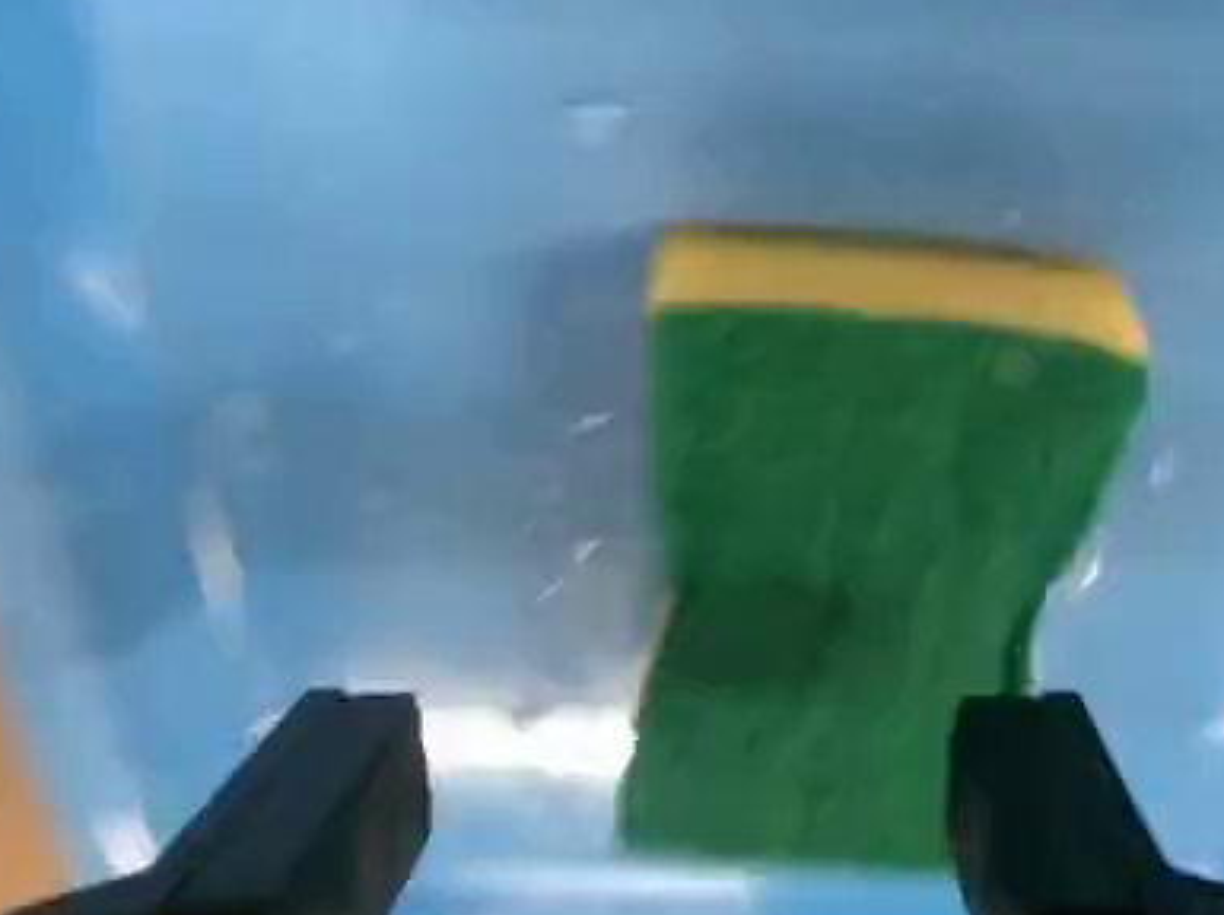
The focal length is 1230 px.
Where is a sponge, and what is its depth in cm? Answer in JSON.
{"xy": [888, 417], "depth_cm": 17.5}
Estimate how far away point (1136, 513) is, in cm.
21.5
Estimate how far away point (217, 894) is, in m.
0.096
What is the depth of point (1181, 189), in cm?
18.4
